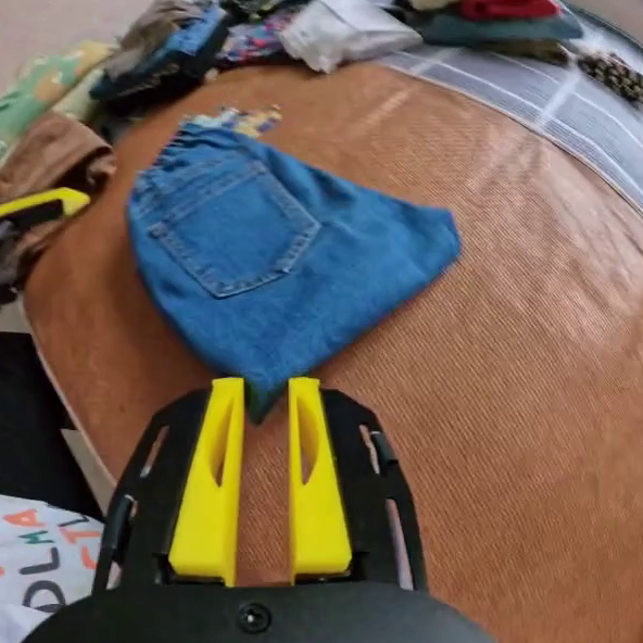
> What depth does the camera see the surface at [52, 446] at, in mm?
443mm
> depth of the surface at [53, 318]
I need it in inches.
19in
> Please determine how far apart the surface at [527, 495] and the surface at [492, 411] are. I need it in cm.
11cm
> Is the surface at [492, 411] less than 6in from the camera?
no
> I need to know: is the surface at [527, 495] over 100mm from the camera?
yes
